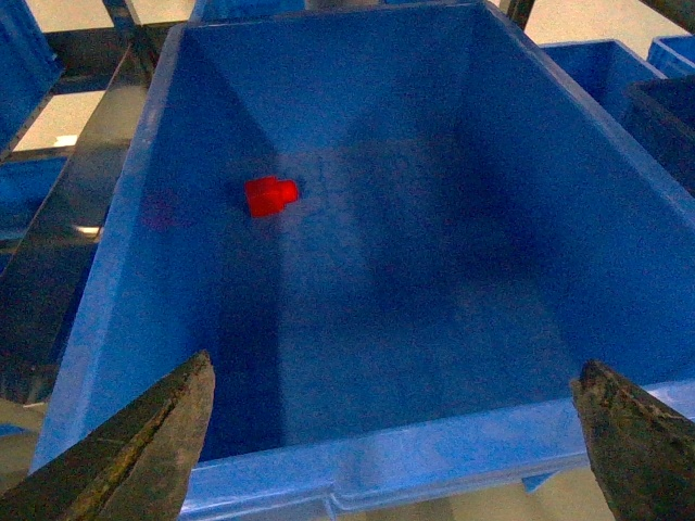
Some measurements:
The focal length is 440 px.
which way does the deep blue bin near (433, 456) need to move to get to the red block near (269, 197)? left or right?
left
The deep blue bin near (433, 456) is staying where it is; to get the red block near (269, 197) there, must it go farther from the camera or closer to it?
closer
Which is it in the photo: is the deep blue bin near (433, 456) up or down from the red block near (269, 197)?
down
